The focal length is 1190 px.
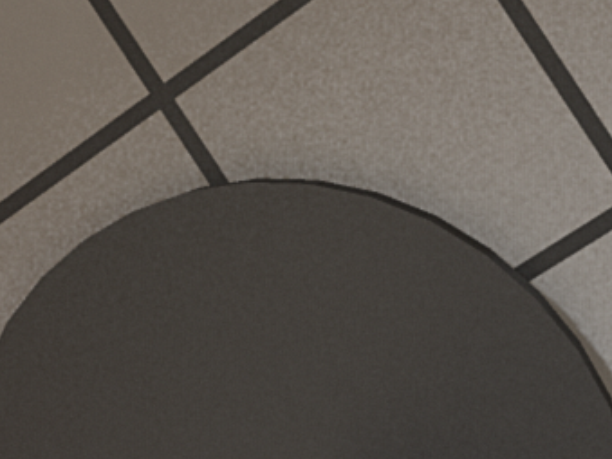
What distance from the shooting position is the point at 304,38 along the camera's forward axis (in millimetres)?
141

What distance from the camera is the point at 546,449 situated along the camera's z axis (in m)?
0.137

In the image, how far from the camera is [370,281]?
14.0 centimetres

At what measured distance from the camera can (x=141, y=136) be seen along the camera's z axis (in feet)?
0.491

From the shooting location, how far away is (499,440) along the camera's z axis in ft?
0.455

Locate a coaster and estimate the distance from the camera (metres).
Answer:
[293,420], 0.146 metres
